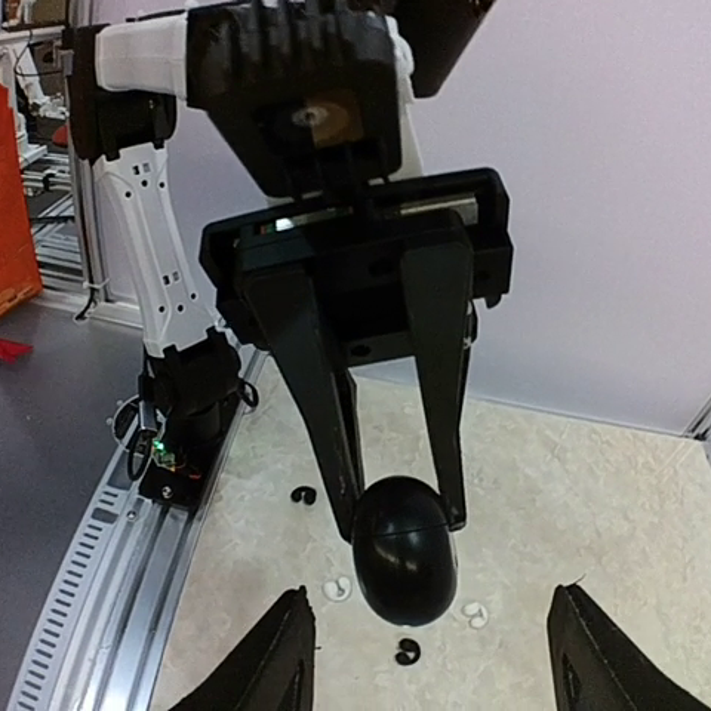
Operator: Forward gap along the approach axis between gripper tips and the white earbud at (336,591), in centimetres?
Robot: 25.1 centimetres forward.
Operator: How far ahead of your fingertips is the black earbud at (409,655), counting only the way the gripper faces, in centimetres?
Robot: Something like 19.8 centimetres.
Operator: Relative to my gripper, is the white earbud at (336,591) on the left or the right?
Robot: My answer: left.
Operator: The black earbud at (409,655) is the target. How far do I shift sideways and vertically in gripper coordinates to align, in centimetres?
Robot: Shift 1.5 centimetres left and 34.4 centimetres down.
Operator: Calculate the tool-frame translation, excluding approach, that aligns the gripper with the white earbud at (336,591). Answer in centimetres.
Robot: Go 8.6 centimetres left and 31.2 centimetres down.
